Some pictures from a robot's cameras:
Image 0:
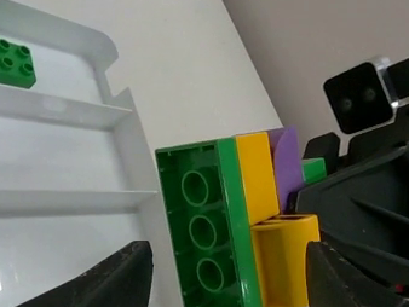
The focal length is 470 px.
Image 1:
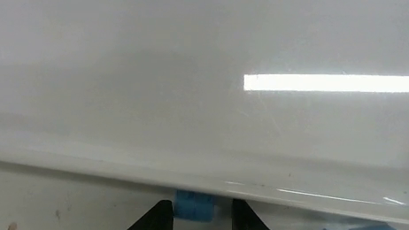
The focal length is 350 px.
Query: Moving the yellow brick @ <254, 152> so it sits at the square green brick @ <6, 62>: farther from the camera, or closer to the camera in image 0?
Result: farther
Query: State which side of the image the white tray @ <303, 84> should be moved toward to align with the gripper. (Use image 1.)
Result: left
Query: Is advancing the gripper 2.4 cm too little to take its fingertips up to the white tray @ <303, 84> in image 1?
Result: yes
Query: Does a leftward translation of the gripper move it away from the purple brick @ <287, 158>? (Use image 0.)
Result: yes
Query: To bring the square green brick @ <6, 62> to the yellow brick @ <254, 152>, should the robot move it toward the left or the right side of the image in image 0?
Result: right
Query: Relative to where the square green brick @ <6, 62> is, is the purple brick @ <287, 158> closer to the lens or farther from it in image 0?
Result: closer
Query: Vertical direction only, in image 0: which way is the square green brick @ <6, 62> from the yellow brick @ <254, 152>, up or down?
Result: up
